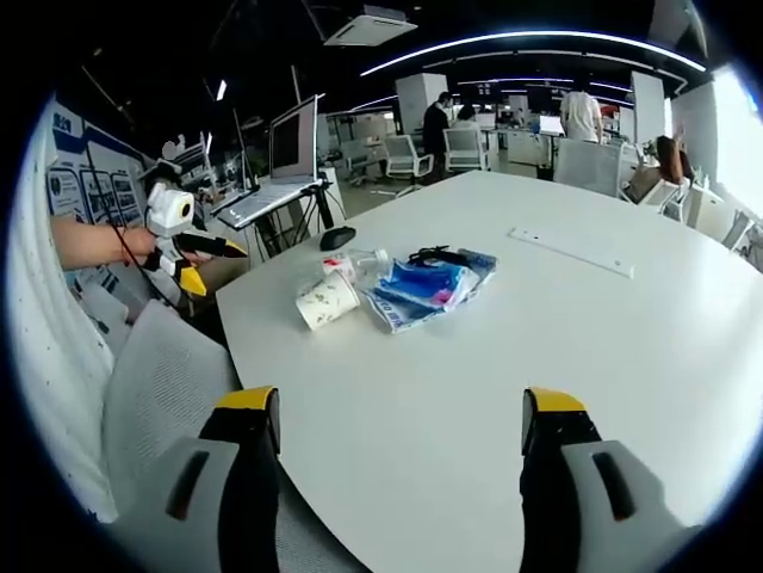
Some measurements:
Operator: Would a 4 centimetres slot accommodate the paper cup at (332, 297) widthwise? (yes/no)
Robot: no
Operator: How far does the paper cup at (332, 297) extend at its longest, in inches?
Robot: 3.2 inches
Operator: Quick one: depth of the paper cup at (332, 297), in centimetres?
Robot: 34.5 centimetres
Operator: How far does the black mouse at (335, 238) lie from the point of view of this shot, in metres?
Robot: 0.585 metres
